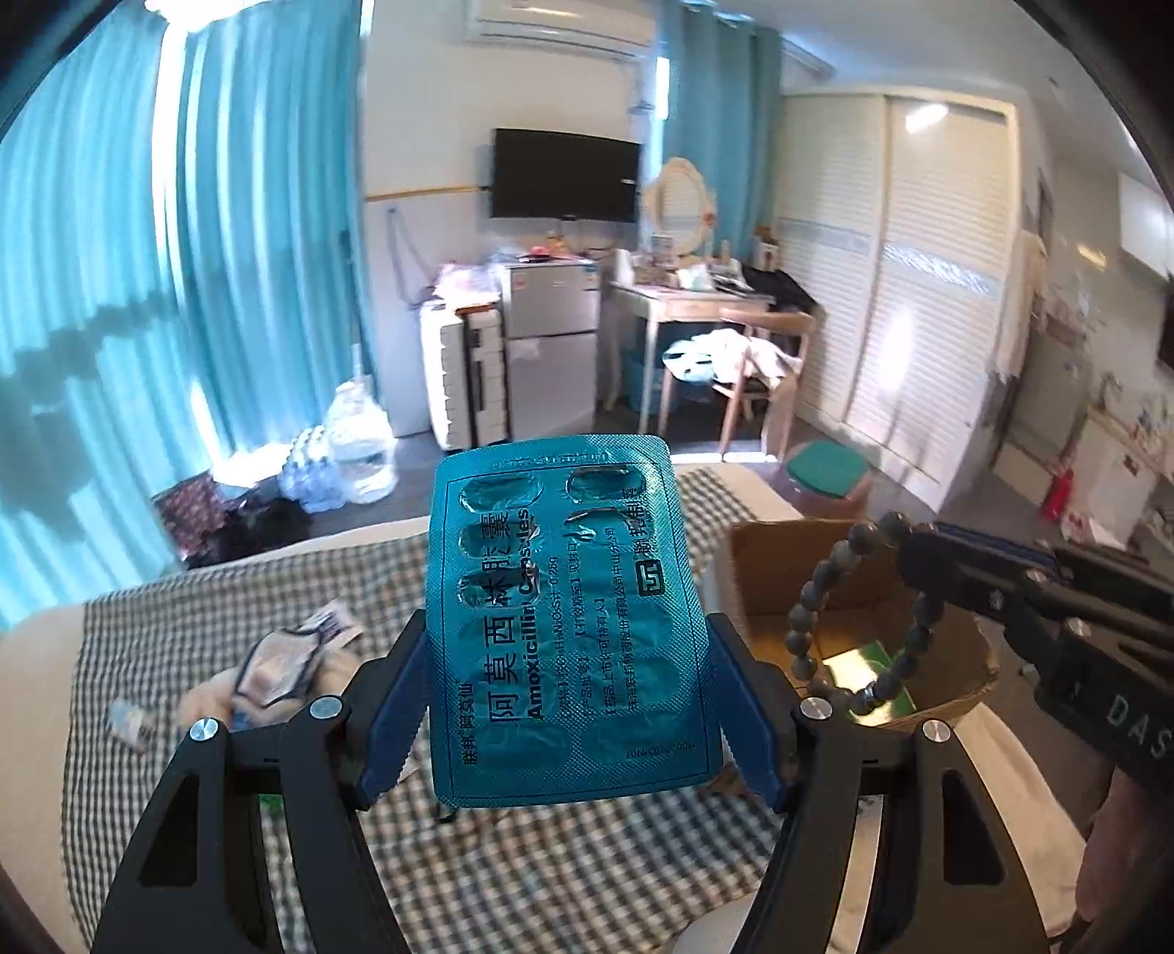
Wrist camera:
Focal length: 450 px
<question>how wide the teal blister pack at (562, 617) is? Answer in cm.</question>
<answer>Approximately 6.4 cm.</answer>
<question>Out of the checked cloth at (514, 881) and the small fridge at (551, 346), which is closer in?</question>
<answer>The closer one is the checked cloth.</answer>
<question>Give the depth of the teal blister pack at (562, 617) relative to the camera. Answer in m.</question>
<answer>Estimated at 0.100 m.</answer>
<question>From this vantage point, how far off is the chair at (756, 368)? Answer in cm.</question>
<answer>160.9 cm or so.</answer>
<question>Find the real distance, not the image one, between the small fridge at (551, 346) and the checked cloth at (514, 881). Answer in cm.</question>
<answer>Straight line: 175.4 cm.</answer>
